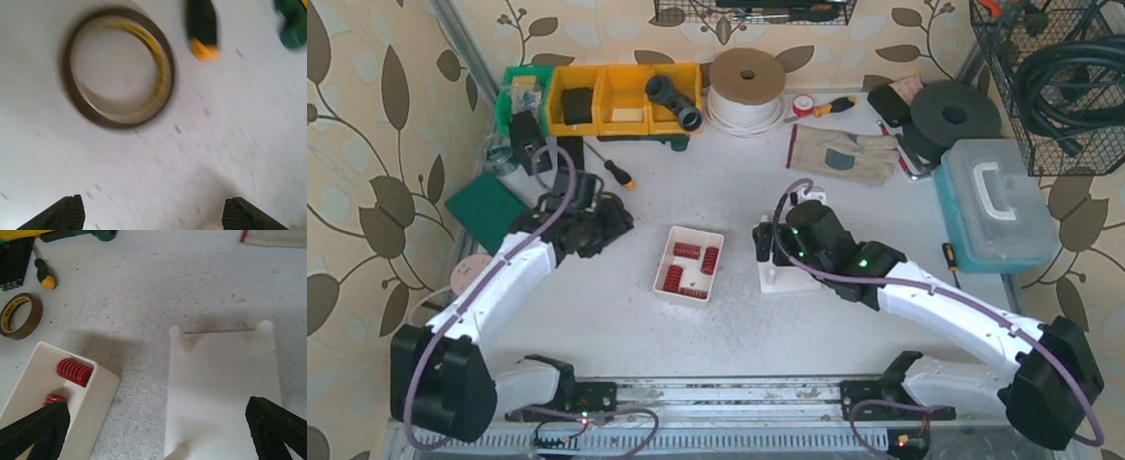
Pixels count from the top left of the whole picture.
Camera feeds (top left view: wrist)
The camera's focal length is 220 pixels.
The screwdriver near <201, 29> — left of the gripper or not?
no
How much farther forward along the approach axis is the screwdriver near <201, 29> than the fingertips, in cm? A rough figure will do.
15
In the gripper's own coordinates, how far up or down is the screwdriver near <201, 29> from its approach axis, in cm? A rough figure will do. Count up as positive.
7
